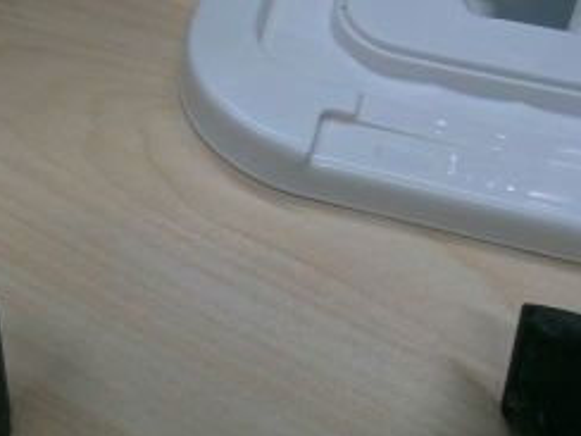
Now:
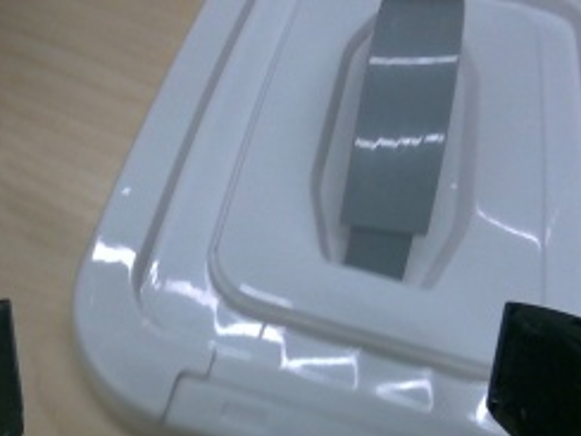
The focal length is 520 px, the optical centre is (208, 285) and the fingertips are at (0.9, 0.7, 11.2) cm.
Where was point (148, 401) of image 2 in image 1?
[289, 137]
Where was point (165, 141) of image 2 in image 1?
out of view
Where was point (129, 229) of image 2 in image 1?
out of view
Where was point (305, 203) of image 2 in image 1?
out of view
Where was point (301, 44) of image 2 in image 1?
out of view
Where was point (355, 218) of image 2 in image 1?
out of view
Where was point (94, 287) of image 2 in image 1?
[207, 30]
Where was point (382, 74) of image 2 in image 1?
out of view
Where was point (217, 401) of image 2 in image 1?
[369, 144]
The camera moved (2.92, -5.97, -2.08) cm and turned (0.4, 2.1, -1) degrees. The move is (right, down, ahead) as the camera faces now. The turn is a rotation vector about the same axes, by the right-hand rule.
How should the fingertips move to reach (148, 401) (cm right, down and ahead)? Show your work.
In image 1: (289, 137)
Lens distortion: small
Without the rotation = (289, 137) rotated by (-0.4, -2.1, 1) degrees = (272, 143)
Shift in y = 143 − 401 = -258 px
Pixels from centre = 143 − 285 = -142 px
Depth = (focal length × move down − pixels from centre × move ahead) ÷ shift = (520 × (-5.97) − (-142) × (-2.08)) ÷ (-258) = (-3104.4 − 295.36) ÷ (-258) = -3399.76 ÷ (-258) = 13.2 cm
Right of the camera = (x − centre x) × depth ÷ focal length = (148 − 208) × 13.2 ÷ 520 = -1.5 cm
Down from the camera = (y − centre y) × depth ÷ focal length = (401 − 285) × 13.2 ÷ 520 = 2.9 cm
Offset = (right, down, depth) − fingertips = (-1.5, 2.9, 13.2) − (0.9, 0.7, 11.2) = (-2.4, 2.2, 2.0) cm
Would closing now pinch that exact spot? no
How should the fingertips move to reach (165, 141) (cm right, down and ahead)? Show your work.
In image 1: out of view, so can't triangulate
Depth ≈ 17.6 cm
Right of the camera = (x − centre x) × depth ÷ focal length = (165 − 208) × 17.6 ÷ 520 = -1.5 cm
Down from the camera = (y − centre y) × depth ÷ focal length = (141 − 285) × 17.6 ÷ 520 = -4.9 cm
Offset = (right, down, depth) − fingertips = (-1.5, -4.9, 17.6) − (0.9, 0.7, 11.2) = (-2.4, -5.6, 6.4) cm
Would closing now pinch that exact spot? no
